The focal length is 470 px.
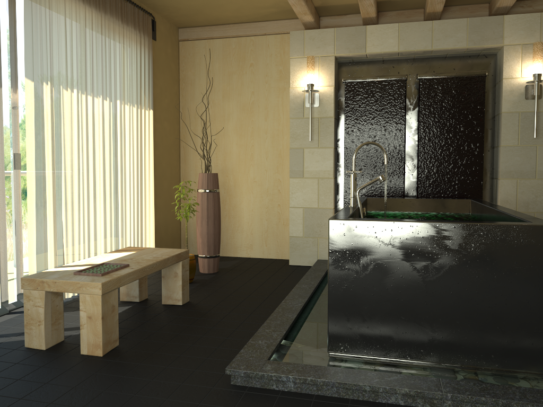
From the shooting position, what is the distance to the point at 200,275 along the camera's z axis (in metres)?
4.49

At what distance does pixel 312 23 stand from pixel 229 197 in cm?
209

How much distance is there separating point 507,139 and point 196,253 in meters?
3.52

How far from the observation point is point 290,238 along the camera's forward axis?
195 inches

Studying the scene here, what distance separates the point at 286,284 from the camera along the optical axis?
4.12 meters

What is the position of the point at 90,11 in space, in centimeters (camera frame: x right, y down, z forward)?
(-148, -151, 384)

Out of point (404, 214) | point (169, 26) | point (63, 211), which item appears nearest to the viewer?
point (63, 211)

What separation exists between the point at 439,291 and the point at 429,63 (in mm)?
3178

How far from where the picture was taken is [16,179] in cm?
339

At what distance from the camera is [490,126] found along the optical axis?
4.68 meters

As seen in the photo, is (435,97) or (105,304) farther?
(435,97)

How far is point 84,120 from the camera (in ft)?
12.3

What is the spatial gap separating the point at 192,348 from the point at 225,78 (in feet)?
11.5

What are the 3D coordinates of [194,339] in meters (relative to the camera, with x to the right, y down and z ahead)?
(-0.45, 0.85, 2.78)

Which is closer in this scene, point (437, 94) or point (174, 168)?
point (437, 94)

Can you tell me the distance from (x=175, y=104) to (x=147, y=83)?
0.73m

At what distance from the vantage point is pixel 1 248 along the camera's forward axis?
10.6 feet

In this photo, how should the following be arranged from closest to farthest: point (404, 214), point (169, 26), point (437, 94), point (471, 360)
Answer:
point (471, 360) < point (404, 214) < point (437, 94) < point (169, 26)

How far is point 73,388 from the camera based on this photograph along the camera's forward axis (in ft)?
7.10

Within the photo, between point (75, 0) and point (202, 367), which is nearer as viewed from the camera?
point (202, 367)

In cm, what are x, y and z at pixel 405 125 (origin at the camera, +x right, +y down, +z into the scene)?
(134, -71, 468)

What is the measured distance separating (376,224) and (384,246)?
0.12 metres

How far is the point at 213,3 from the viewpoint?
4671mm
